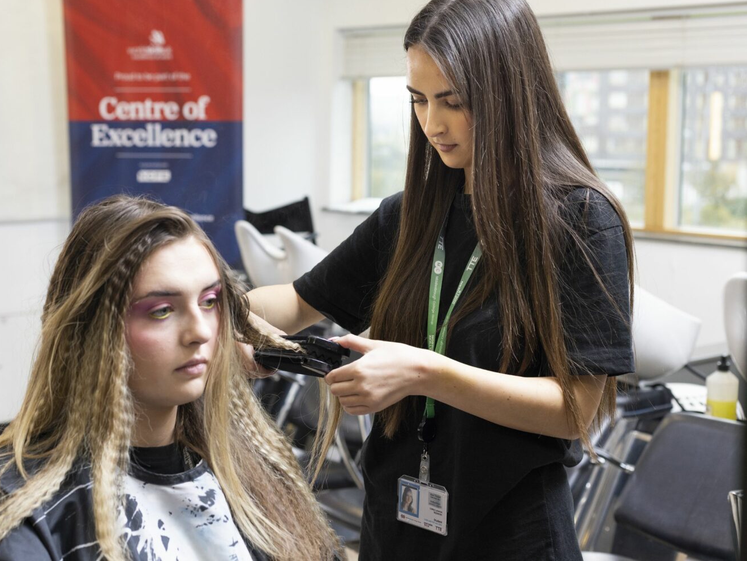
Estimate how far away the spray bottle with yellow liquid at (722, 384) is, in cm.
234.2
